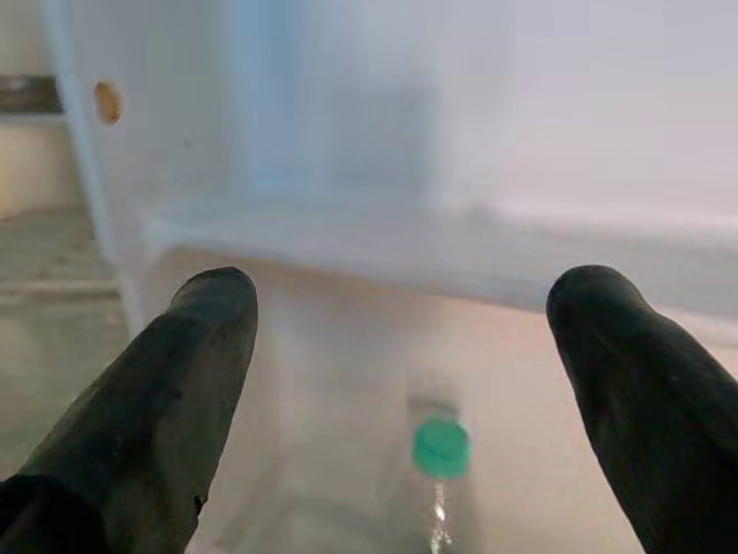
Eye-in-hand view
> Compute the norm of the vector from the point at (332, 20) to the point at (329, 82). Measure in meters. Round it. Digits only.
0.02
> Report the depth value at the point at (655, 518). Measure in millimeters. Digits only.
68
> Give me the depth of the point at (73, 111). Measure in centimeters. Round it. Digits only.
15
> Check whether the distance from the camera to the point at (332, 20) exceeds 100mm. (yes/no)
yes
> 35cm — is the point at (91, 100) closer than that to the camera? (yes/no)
yes
